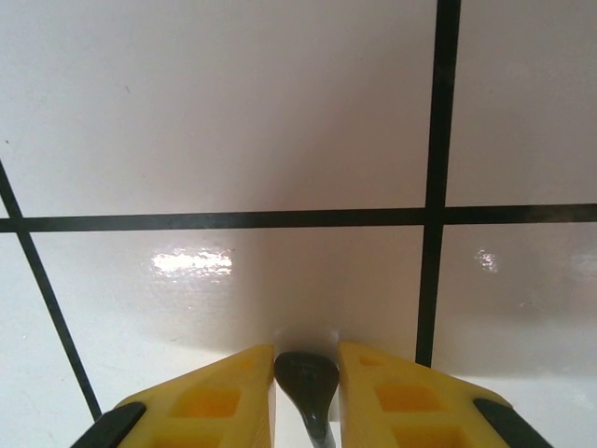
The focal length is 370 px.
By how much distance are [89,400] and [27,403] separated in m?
0.024

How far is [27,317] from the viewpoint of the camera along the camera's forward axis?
0.105m

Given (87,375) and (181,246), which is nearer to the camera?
(181,246)

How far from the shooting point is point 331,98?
7.0 cm

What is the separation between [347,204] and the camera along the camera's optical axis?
7.9cm

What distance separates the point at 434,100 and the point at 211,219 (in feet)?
0.173

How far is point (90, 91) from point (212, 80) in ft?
0.087

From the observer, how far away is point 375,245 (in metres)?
0.082

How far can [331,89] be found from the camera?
70 mm

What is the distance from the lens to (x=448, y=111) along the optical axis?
0.069 metres

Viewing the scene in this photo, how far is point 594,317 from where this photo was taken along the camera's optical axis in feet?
0.269

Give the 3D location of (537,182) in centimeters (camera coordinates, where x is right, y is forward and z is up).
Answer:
(4.7, 7.2, 0.9)

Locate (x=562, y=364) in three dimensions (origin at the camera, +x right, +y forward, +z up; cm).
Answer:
(6.4, 8.8, -3.3)

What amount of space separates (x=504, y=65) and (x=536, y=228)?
0.033 meters

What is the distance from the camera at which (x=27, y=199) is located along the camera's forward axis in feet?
0.291

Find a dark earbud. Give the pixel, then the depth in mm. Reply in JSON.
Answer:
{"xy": [308, 385], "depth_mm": 93}

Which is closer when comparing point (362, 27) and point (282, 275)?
point (362, 27)

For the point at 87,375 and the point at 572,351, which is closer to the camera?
the point at 572,351
